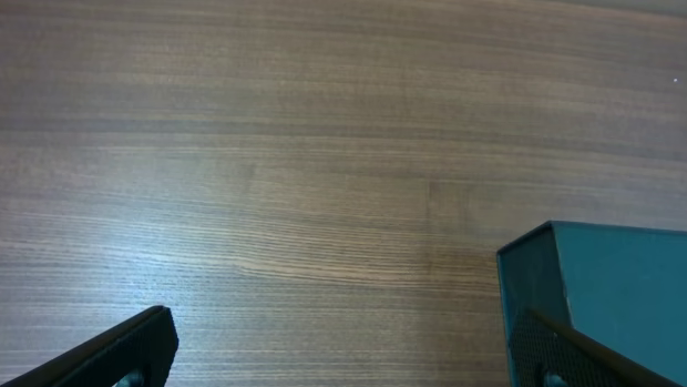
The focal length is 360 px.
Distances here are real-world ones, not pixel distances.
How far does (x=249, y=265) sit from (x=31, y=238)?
177mm

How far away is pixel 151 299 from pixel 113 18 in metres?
0.314

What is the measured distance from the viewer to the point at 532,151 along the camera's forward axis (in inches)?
14.35

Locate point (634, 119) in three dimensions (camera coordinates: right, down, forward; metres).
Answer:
(0.324, -0.083, 0.394)

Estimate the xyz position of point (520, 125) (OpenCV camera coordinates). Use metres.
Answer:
(0.186, -0.071, 0.377)

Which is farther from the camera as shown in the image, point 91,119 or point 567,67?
point 567,67

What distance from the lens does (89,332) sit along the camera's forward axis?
0.265m

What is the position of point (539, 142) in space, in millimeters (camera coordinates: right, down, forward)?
(203, -53, 370)

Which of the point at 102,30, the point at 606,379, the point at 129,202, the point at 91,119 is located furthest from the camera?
the point at 102,30

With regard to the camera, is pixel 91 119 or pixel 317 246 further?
pixel 91 119

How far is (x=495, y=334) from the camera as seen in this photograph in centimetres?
28.7

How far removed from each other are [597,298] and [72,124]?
0.448 meters

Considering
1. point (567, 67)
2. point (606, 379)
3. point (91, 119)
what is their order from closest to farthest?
point (606, 379) < point (91, 119) < point (567, 67)

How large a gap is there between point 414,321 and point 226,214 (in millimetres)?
180

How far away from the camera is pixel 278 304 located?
283 millimetres

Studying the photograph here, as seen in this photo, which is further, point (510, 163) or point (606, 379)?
point (510, 163)

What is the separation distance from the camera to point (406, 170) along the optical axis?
1.126 feet

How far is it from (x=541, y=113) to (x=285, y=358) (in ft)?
1.157

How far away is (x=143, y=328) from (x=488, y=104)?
38.5 centimetres

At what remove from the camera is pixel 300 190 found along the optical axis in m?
0.326

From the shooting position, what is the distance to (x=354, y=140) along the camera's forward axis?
1.156ft

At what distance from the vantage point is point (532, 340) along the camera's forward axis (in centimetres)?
8.5

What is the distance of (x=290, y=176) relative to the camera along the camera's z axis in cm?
33.1
